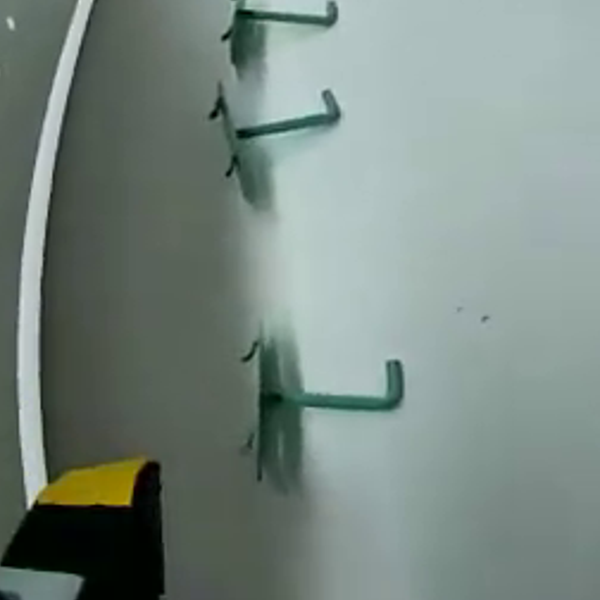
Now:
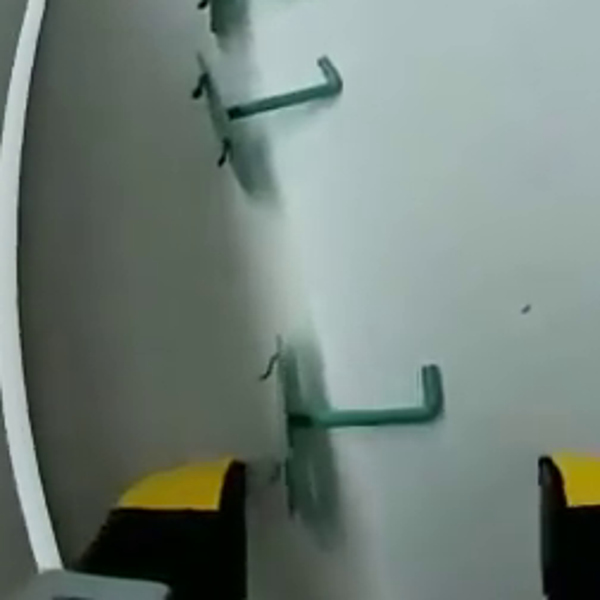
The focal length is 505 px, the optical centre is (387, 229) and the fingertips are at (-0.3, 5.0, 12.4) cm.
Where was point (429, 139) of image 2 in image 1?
[414, 164]
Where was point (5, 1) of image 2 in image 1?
[49, 25]
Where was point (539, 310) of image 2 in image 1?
[501, 319]
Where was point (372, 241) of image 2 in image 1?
[354, 250]
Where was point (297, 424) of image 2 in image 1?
[271, 402]
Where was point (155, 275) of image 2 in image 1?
[163, 267]
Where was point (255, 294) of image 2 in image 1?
[247, 289]
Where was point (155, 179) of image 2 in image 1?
[171, 186]
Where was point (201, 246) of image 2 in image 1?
[205, 245]
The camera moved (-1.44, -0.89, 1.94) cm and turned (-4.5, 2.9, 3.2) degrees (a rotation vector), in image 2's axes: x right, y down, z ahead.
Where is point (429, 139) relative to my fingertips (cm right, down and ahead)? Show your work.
Match in image 1: (414, 164)
Lens distortion: small
With the camera's turn undone = (414, 164) rotated by (4.5, -2.9, -3.2) degrees = (384, 123)
Shift in x = 384 − 429 = -45 px
Pixels from centre = 384 − 387 = -3 px
Depth = (focal length × move right − pixels from centre × move ahead) ÷ shift = (505 × (-1.44) − (-3) × 1.94) ÷ (-45) = (-727.2 − (-5.82)) ÷ (-45) = -721.38 ÷ (-45) = 16.0 cm
Right of the camera = (x − centre x) × depth ÷ focal length = (429 − 387) × 16.0 ÷ 505 = 1.3 cm
Down from the camera = (y − centre y) × depth ÷ focal length = (139 − 229) × 16.0 ÷ 505 = -2.9 cm
From the fingertips = (right, down, depth) − fingertips = (1.3, -2.9, 16.0) − (-0.3, 5.0, 12.4) = (1.6, -7.9, 3.6) cm
Between the fingers? no
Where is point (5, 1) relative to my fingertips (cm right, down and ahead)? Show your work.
Match in image 1: (49, 25)
Lens distortion: too large to triangulate
Estimated depth ≈ 14.7 cm
Right of the camera ≈ -15.7 cm
Down from the camera ≈ -9.4 cm
From the fingertips = (right, down, depth) − fingertips = (-15.7, -9.4, 14.7) − (-0.3, 5.0, 12.4) = (-15.4, -14.4, 2.3) cm
Between the fingers? no
